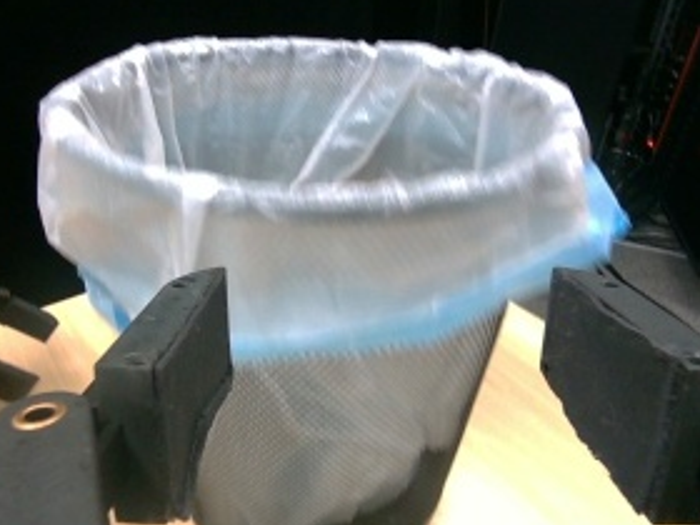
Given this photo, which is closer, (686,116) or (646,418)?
(646,418)

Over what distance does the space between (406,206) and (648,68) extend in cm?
215.2

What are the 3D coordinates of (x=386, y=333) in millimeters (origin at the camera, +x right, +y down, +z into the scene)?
(12, 24, 186)

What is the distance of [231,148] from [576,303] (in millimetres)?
299

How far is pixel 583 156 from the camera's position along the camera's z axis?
228 millimetres

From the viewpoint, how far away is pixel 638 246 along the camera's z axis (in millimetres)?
2005

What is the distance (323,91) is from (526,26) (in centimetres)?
138.2

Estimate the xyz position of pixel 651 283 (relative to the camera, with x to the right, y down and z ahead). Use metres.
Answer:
(0.996, 0.071, 1.809)

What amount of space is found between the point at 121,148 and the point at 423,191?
0.592ft

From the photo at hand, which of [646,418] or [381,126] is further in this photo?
[381,126]

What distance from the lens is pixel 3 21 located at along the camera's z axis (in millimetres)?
952

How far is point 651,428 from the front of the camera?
73 mm

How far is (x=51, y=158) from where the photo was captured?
195 millimetres

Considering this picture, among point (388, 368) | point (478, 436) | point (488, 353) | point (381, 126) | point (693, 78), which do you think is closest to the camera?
point (388, 368)

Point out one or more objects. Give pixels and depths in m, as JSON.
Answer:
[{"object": "lined bin", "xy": [311, 293], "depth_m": 0.176}]

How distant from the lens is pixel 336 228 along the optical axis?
0.165 metres

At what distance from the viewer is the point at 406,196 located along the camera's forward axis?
0.550 ft

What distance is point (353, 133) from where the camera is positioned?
355mm
